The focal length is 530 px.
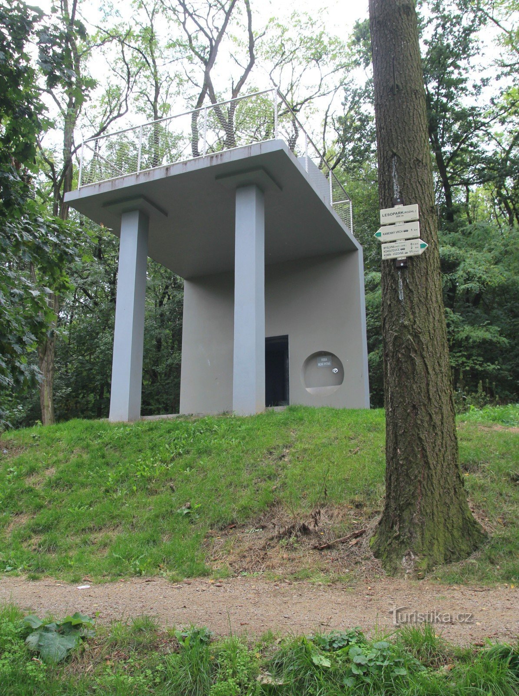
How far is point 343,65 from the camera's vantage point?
74.1ft

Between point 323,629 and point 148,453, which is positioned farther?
point 148,453

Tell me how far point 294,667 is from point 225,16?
2222 centimetres

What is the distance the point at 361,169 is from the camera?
22.1 meters

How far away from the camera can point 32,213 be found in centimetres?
366

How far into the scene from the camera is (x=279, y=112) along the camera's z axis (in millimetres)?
11680

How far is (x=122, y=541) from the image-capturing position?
16.7 feet

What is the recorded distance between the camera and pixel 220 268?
13867 millimetres

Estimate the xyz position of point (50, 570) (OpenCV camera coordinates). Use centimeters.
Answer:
(-188, 200, 475)

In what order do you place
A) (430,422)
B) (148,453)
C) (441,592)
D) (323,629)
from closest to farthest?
(323,629) → (441,592) → (430,422) → (148,453)

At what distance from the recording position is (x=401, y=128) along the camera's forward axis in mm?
4379

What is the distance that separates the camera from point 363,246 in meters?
20.9

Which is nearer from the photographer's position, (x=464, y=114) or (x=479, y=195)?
(x=464, y=114)

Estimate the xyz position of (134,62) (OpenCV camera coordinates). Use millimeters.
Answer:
(-4585, -10488, 19484)

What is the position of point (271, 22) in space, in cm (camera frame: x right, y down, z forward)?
(47, -1294, 2108)

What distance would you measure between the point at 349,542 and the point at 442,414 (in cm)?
137

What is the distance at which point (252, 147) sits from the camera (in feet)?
29.5

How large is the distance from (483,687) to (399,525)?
1.80m

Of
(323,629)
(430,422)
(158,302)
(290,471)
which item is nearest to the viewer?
(323,629)

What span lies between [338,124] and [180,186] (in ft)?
48.4

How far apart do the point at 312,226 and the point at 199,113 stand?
3239 millimetres

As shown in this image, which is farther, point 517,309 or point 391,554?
point 517,309

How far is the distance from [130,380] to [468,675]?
8.27 m
